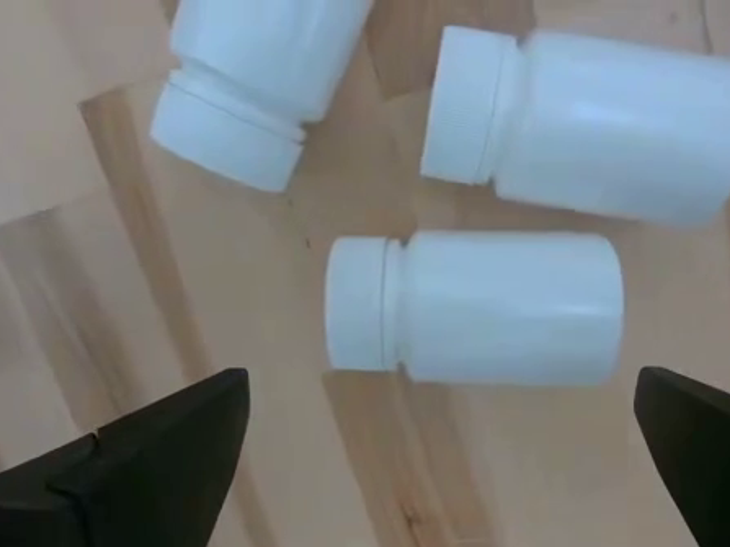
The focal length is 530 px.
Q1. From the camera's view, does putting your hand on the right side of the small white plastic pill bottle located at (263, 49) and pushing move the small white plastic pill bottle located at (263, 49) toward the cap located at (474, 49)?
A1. No

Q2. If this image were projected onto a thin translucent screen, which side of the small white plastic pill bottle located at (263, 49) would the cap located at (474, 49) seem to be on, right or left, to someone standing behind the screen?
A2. Left

